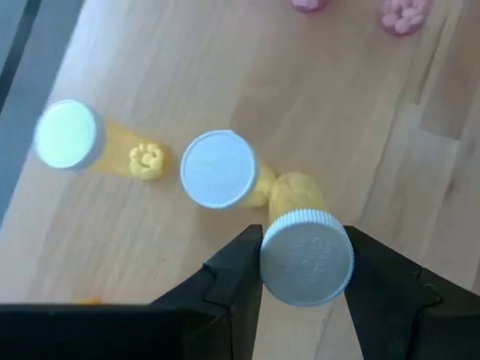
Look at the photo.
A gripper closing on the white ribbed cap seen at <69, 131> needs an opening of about 2.7 cm.
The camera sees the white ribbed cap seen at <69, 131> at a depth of 12.1 cm.
